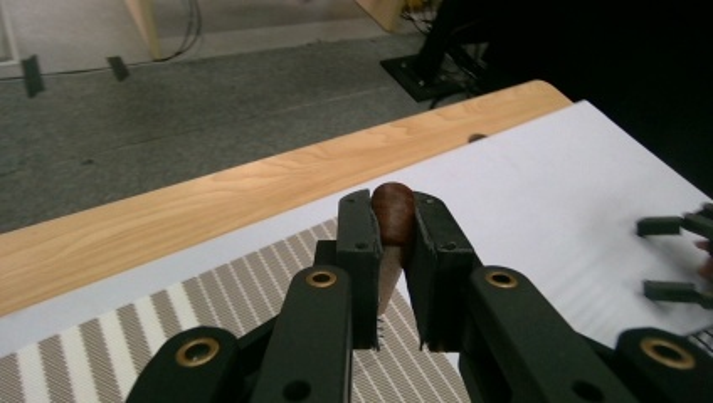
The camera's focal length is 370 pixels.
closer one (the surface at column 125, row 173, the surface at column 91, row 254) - the surface at column 91, row 254
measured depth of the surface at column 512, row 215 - 16 inches
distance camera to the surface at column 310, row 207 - 14 inches
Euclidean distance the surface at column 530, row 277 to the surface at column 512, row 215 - 3 inches
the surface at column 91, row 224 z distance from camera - 12 inches
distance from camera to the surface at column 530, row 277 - 14 inches
